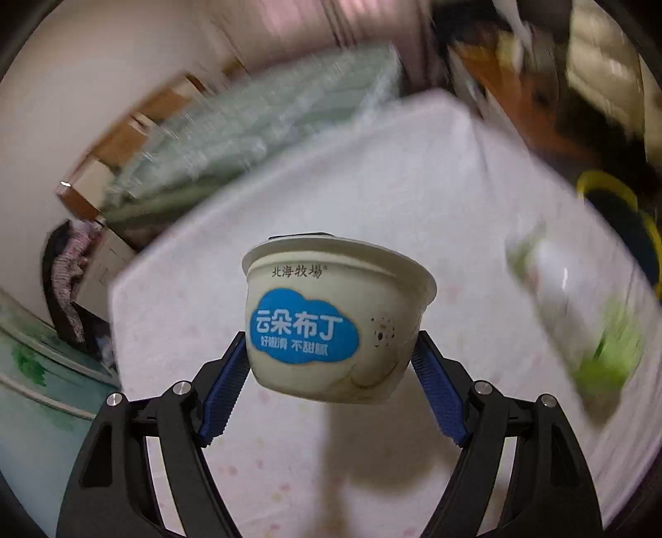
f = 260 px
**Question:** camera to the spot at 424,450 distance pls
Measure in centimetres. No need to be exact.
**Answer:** 13 centimetres

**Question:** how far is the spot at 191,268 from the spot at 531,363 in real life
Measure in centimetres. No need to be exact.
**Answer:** 35 centimetres

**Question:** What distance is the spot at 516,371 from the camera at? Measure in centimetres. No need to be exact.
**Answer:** 13 centimetres

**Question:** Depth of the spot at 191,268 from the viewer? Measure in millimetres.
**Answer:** 273 millimetres

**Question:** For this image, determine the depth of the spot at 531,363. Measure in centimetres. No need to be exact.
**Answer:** 13 centimetres

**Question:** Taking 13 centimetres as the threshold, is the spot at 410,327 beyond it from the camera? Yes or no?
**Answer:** no

